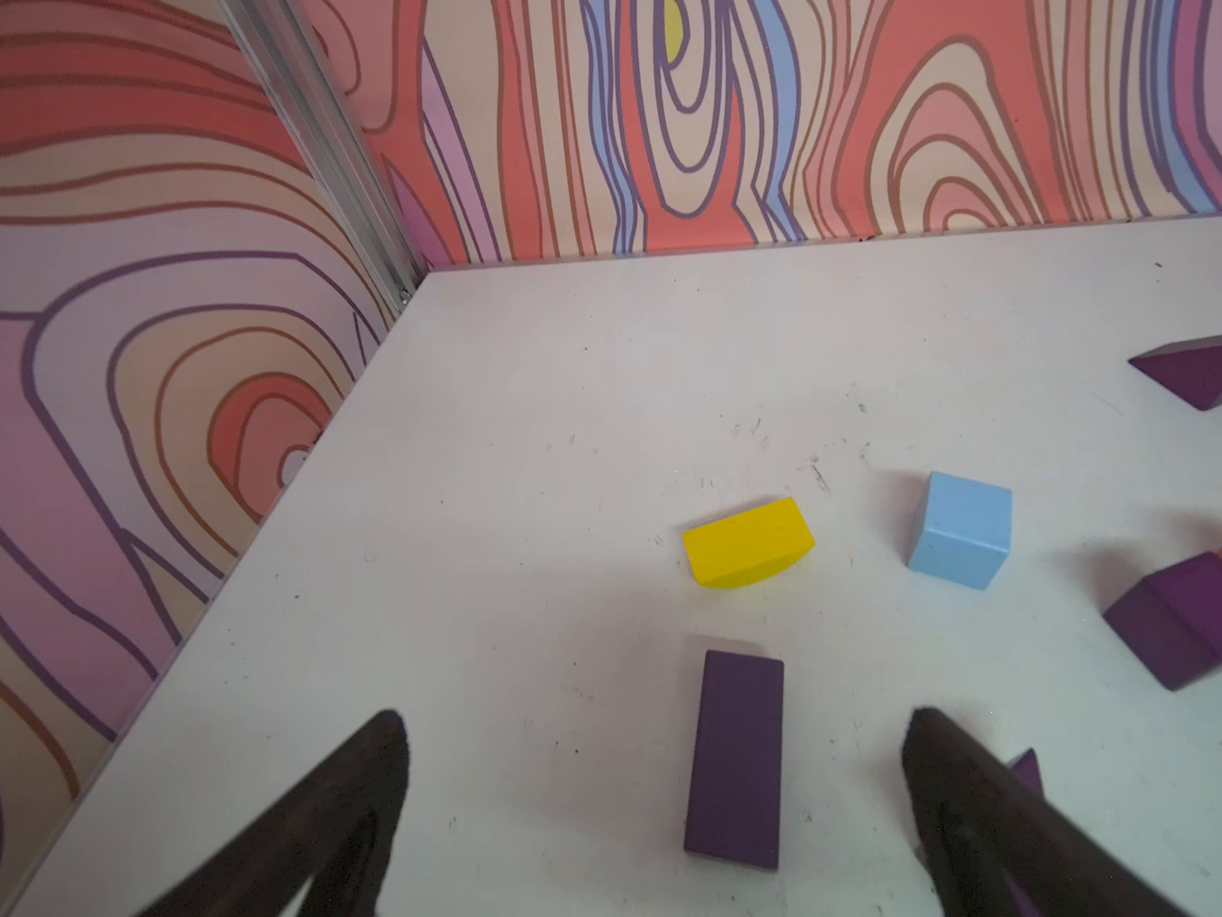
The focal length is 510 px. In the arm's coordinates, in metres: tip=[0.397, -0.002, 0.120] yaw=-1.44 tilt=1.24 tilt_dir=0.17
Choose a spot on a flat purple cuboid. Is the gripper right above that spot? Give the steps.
Flat purple cuboid: pixel (734, 757)
Where the gripper would land: (689, 841)
Offset right in the picture: about 0.016 m
Offset up in the picture: about 0.022 m
Picture right, in the arm's axes = (cos(yaw), sin(yaw)) = (cos(-1.44), sin(-1.44)) = (0.130, -0.991)
Picture up, in the arm's axes = (-sin(yaw), cos(yaw)) = (0.991, 0.130)
Move = offset right * picture right + offset up * picture up = 0.016 * (0.130, -0.991) + 0.022 * (0.991, 0.130) = (0.024, -0.013) m
New position = tip + move = (0.397, -0.002) + (0.024, -0.013) = (0.421, -0.015) m
Distance to move = sqrt(0.024^2 + (-0.013)^2) = 0.027 m
Lined up (within 0.02 m)? 0.027 >= 0.02, so no
